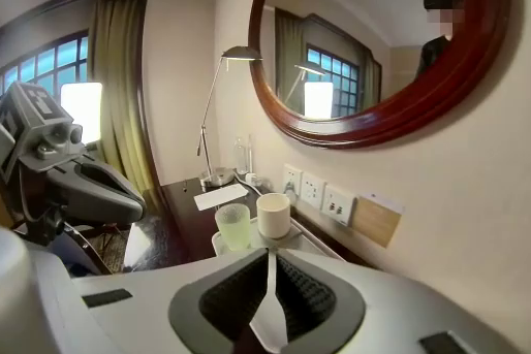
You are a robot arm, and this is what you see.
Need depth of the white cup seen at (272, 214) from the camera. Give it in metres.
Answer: approx. 0.352 m
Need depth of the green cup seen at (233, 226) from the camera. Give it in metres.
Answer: approx. 0.318 m
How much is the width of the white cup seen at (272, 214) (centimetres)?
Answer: approx. 7.8 cm
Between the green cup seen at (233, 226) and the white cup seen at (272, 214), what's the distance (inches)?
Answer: approx. 3.6 in
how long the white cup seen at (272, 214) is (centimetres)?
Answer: approx. 11.8 cm
